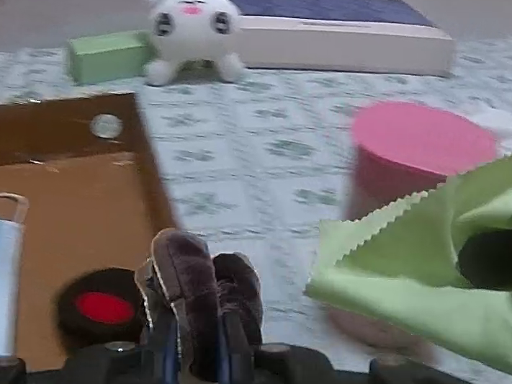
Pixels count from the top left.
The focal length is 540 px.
Pick the item nearer the photo's right edge: the green block at pixel [97, 59] or the white plush toy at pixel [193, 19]? -> The white plush toy.
From the camera's perspective, is 'to the left of the white plush toy' a wrong description of where the green block at pixel [97, 59] is? -> No.
